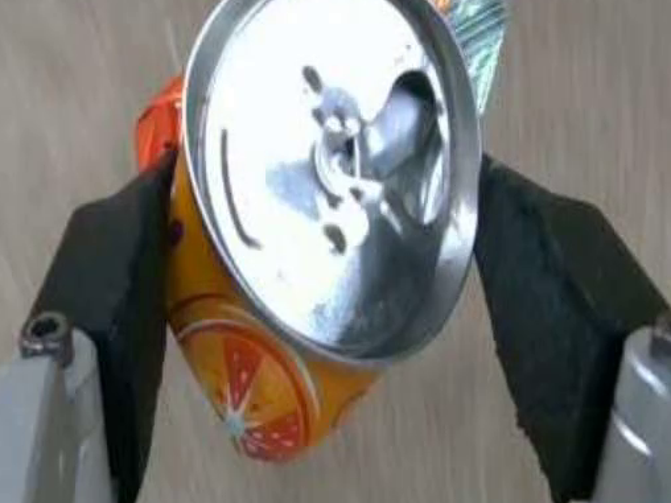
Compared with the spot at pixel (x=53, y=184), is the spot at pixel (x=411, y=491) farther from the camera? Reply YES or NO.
NO.
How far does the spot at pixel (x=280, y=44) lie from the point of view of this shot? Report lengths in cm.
Approximately 11.5 centimetres.
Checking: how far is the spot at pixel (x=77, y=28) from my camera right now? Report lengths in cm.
Approximately 27.9 centimetres.
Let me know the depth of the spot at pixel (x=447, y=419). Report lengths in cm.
Approximately 21.2 centimetres.
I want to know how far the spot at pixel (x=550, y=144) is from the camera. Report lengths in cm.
Approximately 26.5 centimetres.
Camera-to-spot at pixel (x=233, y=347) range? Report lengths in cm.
Approximately 11.4 centimetres.
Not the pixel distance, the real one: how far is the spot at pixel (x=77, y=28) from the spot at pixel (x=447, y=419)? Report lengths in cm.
Approximately 20.4 centimetres.
